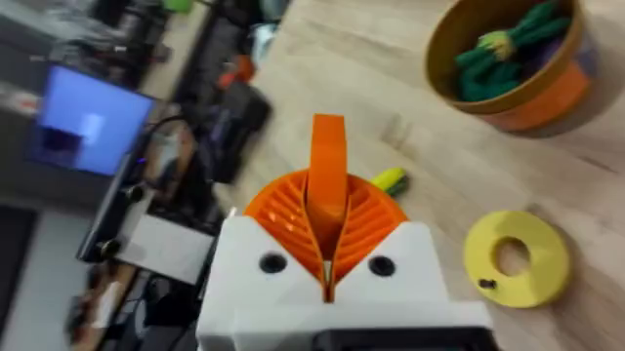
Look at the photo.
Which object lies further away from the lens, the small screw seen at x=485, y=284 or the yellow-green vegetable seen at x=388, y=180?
the yellow-green vegetable
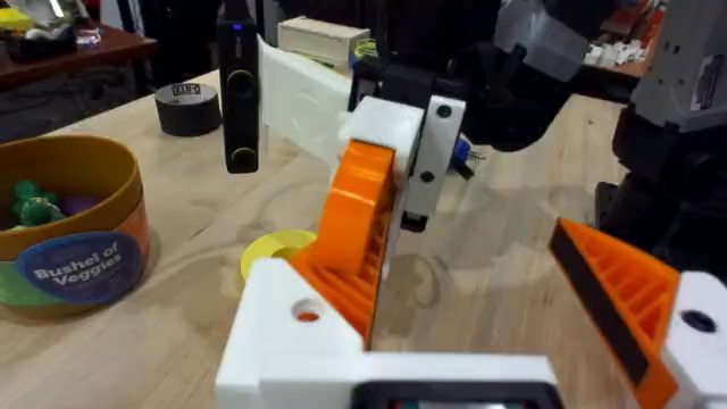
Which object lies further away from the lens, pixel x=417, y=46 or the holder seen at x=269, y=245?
the holder seen at x=269, y=245
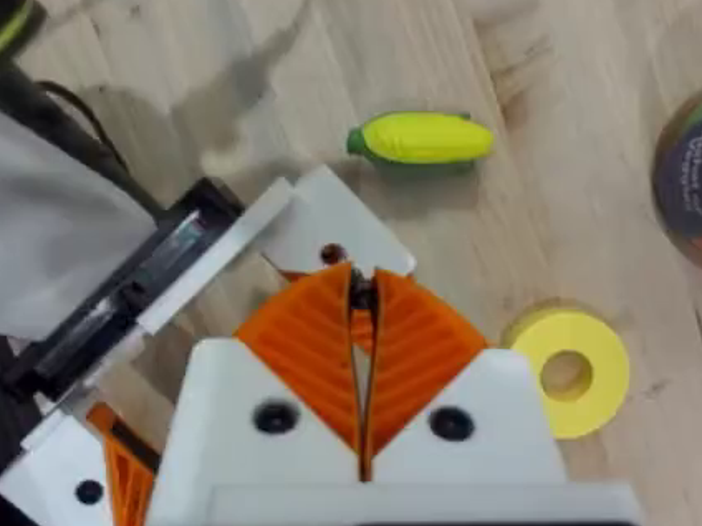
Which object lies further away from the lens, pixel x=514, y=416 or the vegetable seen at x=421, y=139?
the vegetable seen at x=421, y=139
